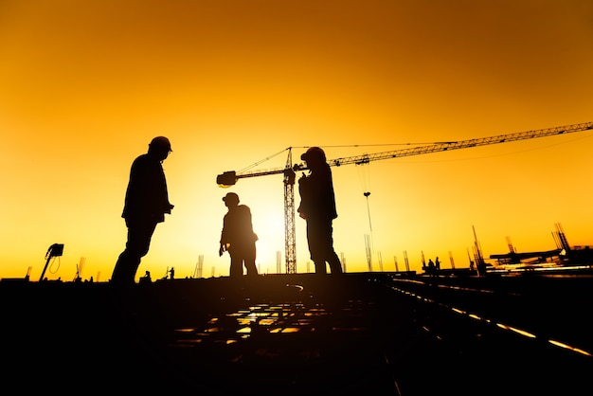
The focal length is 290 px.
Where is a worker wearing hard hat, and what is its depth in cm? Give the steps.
Position in the image: (143, 208)
Opposite edges: (124, 284), (160, 136)
Apparent size = √((160 − 124)² + (284 − 136)²) = 152 px
Real size ≈ 174.0 cm
Depth = focal length × real size ÷ apparent size = 290 × 174.0 ÷ 152 = 332.0 cm
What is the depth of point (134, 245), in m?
3.208
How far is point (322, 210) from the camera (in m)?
4.052
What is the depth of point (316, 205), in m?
4.061
